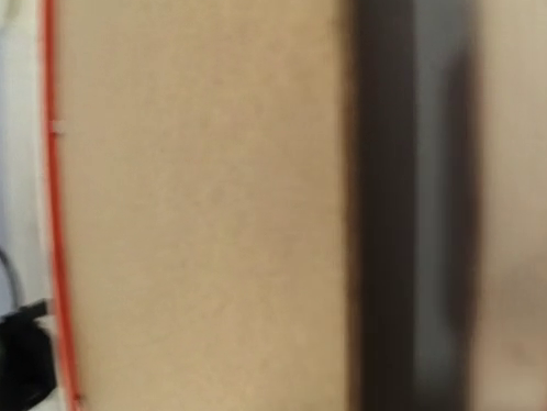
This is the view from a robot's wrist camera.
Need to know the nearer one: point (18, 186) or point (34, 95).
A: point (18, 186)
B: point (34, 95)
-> B
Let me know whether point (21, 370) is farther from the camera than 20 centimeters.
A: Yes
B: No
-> A
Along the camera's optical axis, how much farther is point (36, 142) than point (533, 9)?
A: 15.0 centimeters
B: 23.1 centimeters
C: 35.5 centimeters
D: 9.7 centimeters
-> C
